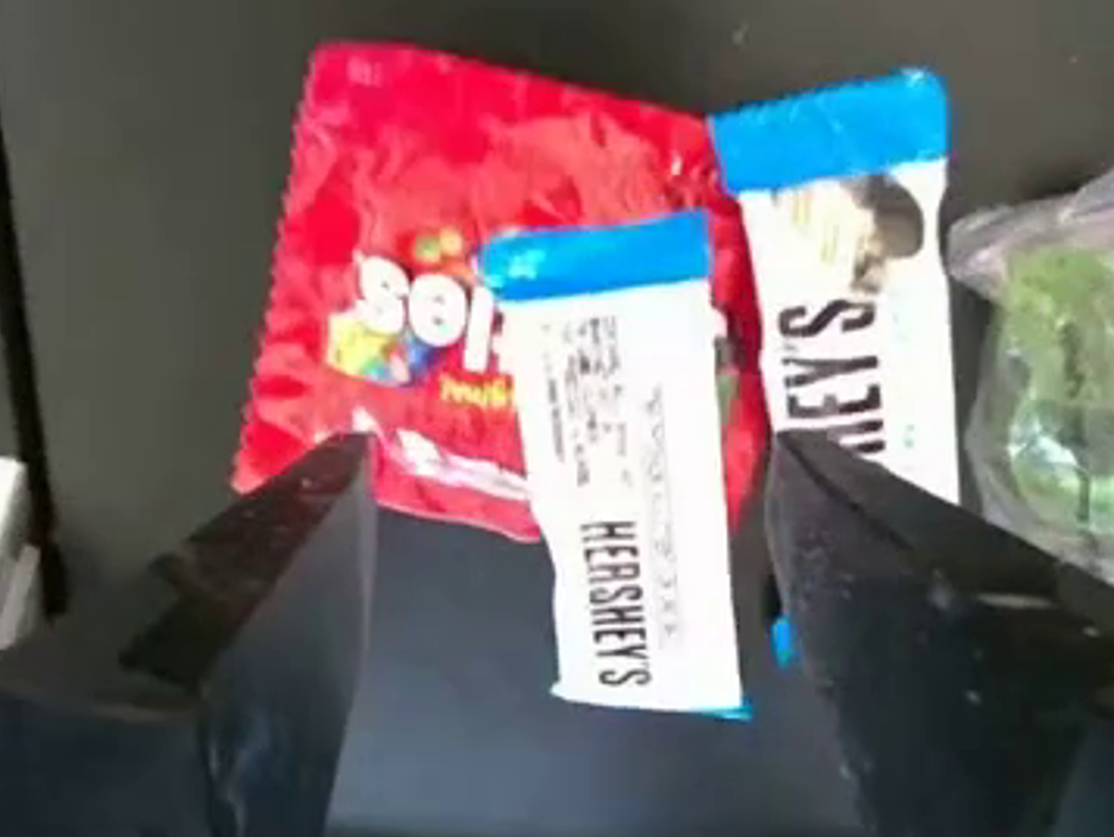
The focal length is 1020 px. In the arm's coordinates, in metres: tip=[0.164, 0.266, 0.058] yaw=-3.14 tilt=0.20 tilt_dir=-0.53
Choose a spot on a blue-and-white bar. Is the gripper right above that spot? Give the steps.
Blue-and-white bar: pixel (638, 454)
Where the gripper would land: (611, 354)
Error right in the image ≈ 0.005 m
Error up in the image ≈ -0.016 m
Image right, in the arm's axes = (cos(yaw), sin(yaw)) = (cos(-3.14), sin(-3.14)) = (-1.000, -0.002)
Image up, in the arm's axes = (-sin(yaw), cos(yaw)) = (0.002, -1.000)
Move = error right × image right + error up × image up = 0.005 × (-1.000, -0.002) + (-0.016) × (0.002, -1.000) = (-0.005, 0.016) m
Goal = tip + move = (0.164, 0.266) + (-0.005, 0.016) = (0.159, 0.282) m
Length of the move = √((-0.005)² + 0.016²) = 0.017 m
Lined up (within 0.02 m)? 0.017 < 0.02, so yes
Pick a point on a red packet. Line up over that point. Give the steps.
Red packet: pixel (444, 329)
Where the gripper would land: (611, 354)
Error right in the image ≈ -0.026 m
Error up in the image ≈ 0.002 m
Image right, in the arm's axes = (cos(yaw), sin(yaw)) = (cos(-3.14), sin(-3.14)) = (-1.000, -0.002)
Image up, in the arm's axes = (-sin(yaw), cos(yaw)) = (0.002, -1.000)
Move = error right × image right + error up × image up = -0.026 × (-1.000, -0.002) + 0.002 × (0.002, -1.000) = (0.026, -0.002) m
Goal = tip + move = (0.164, 0.266) + (0.026, -0.002) = (0.190, 0.264) m
Length of the move = √(0.026² + (-0.002)²) = 0.026 m
Lined up already (within 0.02 m)? 0.026 ≥ 0.02, so no
